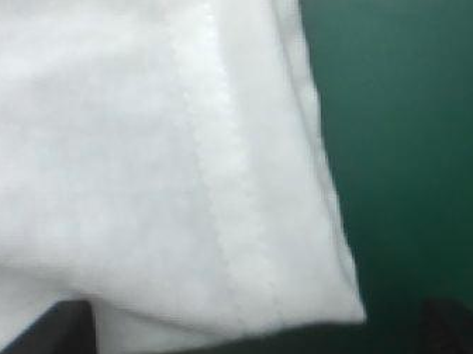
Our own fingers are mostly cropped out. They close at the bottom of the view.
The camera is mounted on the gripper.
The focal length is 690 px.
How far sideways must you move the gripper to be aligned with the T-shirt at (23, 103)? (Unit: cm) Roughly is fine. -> left: 4 centimeters
